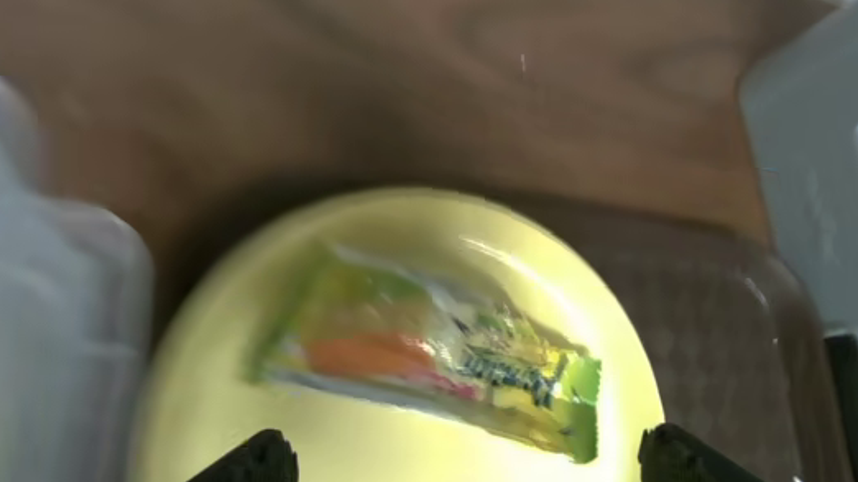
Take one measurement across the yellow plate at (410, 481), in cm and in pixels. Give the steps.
Real size: about 18.0 cm
Opposite edges: (150, 375), (653, 375)
Size in pixels = 653 - 150 = 503 px
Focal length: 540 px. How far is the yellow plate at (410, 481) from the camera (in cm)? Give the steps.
Depth = focal length * real size / size in pixels = 540 * 18.0 / 503 = 19.3 cm
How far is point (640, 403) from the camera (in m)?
0.213
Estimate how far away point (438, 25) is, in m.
0.259
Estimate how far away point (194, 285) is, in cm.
18.8
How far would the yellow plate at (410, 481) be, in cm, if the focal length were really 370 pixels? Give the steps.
Depth = focal length * real size / size in pixels = 370 * 18.0 / 503 = 13.2 cm
